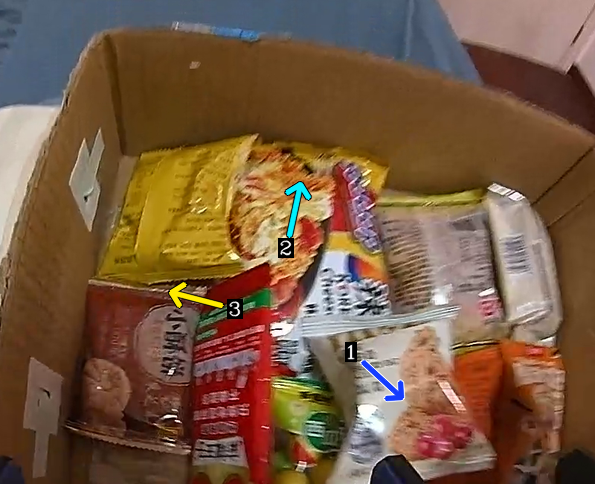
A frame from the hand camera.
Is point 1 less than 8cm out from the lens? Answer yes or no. no
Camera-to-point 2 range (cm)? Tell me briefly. Roughly 27cm from the viewpoint.
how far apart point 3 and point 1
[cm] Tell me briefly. roughly 13cm
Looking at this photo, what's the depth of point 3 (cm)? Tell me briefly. Looks like 24cm.
